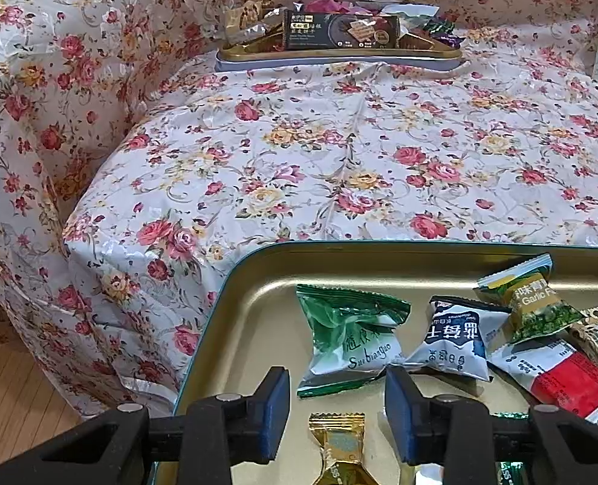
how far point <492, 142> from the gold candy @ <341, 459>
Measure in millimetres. Approx. 324 mm.
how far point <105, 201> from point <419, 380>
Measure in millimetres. Approx. 288 mm.
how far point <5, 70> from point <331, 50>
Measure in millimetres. Approx. 356 mm.
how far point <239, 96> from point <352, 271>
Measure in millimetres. Approx. 282 mm.
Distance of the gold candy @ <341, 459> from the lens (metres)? Approx. 0.196 m.
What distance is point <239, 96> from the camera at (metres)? Approx. 0.491 m.
